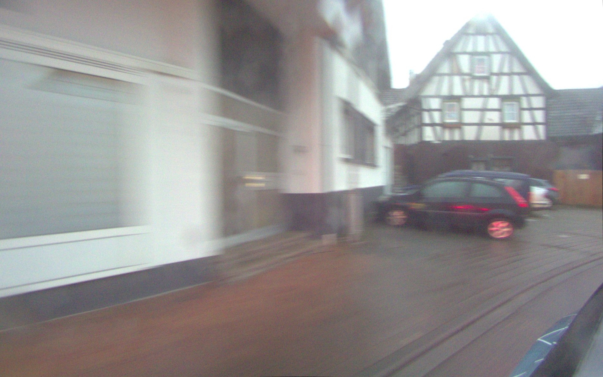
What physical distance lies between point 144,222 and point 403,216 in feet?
22.4

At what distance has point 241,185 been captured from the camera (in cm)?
534

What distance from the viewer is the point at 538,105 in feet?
56.2

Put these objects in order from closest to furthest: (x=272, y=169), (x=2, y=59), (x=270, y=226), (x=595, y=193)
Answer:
(x=2, y=59) → (x=270, y=226) → (x=272, y=169) → (x=595, y=193)

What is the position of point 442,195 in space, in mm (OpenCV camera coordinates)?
(3864, 261, 8293)

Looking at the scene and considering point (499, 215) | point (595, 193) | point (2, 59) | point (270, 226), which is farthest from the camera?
point (595, 193)

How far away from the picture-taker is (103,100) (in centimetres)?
350

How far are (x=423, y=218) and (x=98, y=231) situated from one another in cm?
760

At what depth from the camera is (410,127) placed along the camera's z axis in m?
19.4

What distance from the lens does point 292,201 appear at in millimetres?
6717

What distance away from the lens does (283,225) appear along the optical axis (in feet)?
21.8

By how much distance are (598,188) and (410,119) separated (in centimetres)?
1024

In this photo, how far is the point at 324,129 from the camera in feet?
21.9

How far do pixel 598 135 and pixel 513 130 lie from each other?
9.61 m

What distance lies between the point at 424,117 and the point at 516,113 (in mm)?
5058

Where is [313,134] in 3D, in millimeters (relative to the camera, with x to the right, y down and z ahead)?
(338, -1003, 6485)

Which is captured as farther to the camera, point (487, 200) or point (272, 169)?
point (487, 200)

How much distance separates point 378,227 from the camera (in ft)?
27.5

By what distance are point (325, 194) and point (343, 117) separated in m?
2.77

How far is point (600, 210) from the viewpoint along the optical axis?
46.2ft

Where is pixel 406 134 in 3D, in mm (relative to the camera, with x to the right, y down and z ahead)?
(7126, -3182, 20400)

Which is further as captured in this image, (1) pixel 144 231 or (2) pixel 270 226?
(2) pixel 270 226

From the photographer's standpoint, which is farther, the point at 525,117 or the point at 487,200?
the point at 525,117
